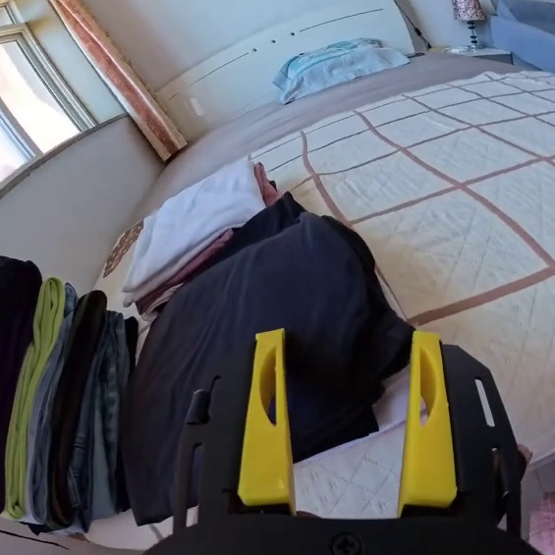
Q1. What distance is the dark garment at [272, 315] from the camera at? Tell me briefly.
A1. I'd estimate 0.233 meters.

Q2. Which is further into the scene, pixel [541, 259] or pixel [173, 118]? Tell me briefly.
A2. Pixel [173, 118], it's more distant.

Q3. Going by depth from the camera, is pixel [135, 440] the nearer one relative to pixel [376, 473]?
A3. No

